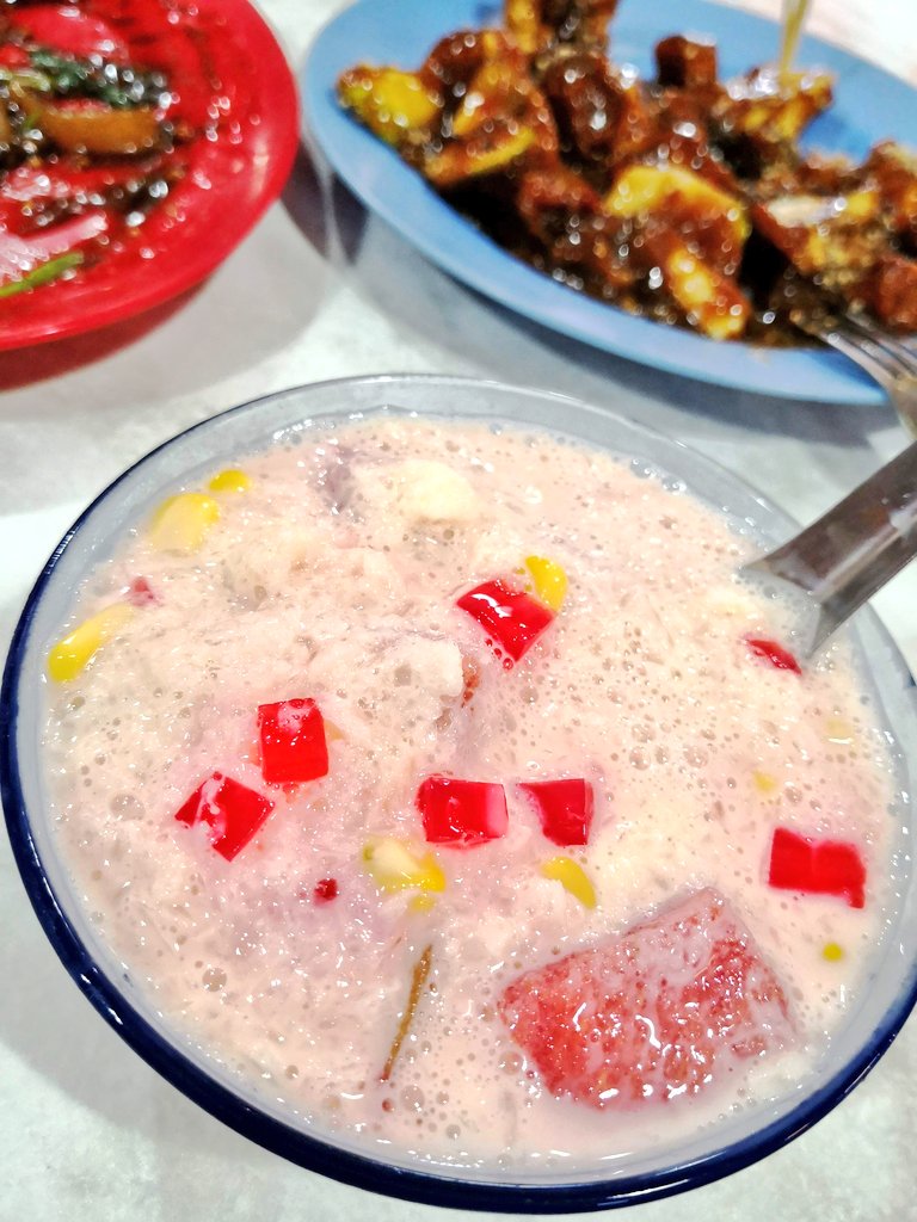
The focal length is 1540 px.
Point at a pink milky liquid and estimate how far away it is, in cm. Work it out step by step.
Position in the image: (406, 717)
Edges: (51, 754), (888, 803)
Span in the image = √((888 - 51)² + (803 - 754)²) = 838 px
Real span ≈ 12.2 cm
Depth = focal length × real span / span in the image = 1540 × 12.2 / 838 = 22.4 cm
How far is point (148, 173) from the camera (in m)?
0.294
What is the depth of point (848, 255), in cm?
31.1
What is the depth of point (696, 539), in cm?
25.7
